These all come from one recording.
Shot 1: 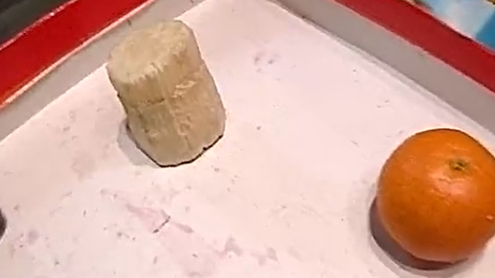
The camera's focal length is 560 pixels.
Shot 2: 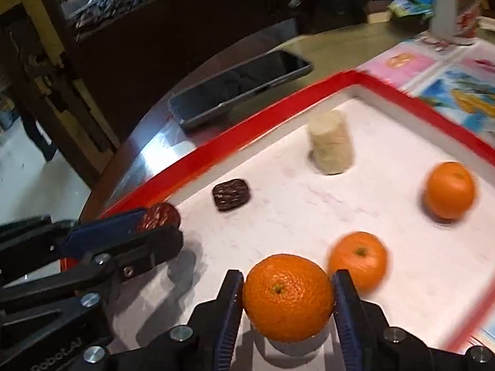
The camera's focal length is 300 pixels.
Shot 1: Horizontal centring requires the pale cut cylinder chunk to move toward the right.
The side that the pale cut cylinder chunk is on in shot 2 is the right.
